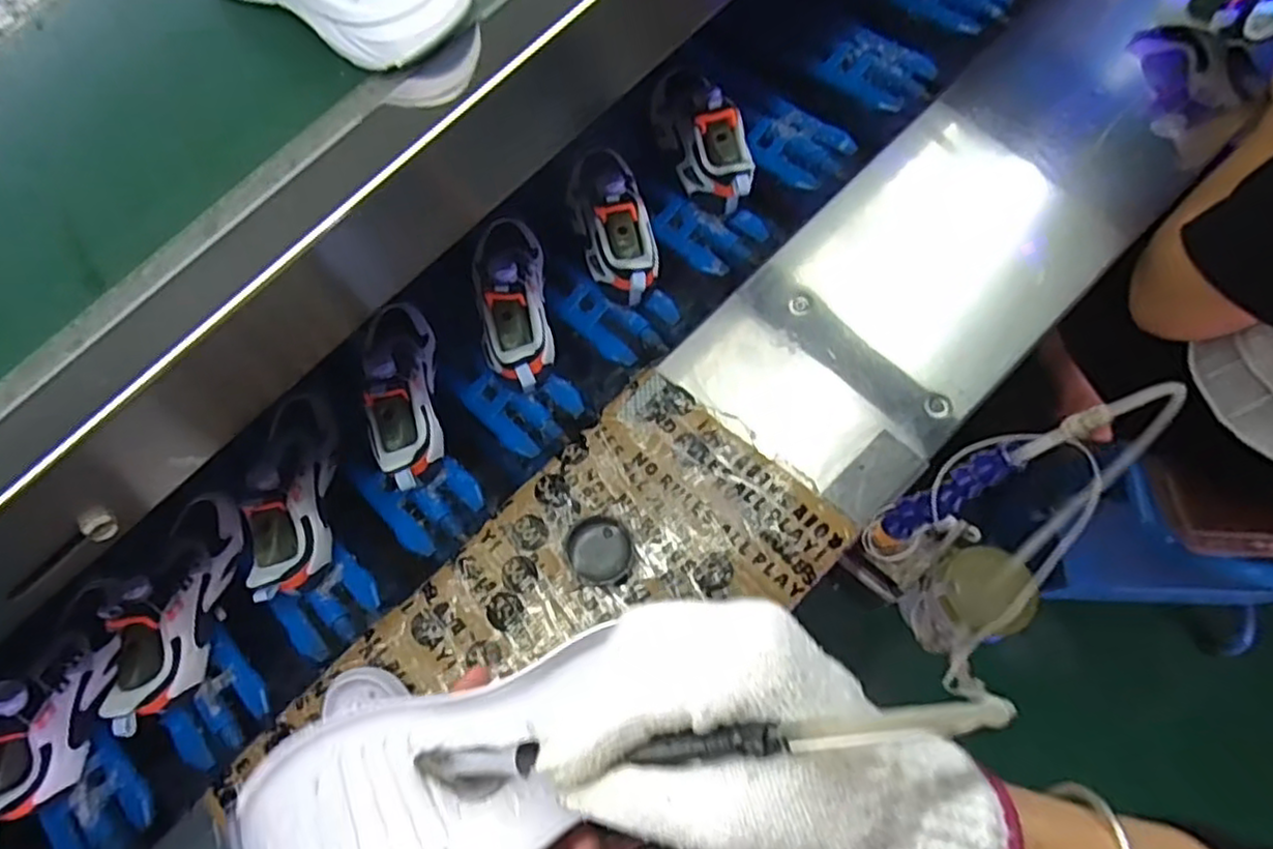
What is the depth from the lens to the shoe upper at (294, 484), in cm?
68.0
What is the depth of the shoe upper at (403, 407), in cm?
70.4
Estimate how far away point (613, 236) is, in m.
0.702
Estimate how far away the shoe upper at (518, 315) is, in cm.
71.9
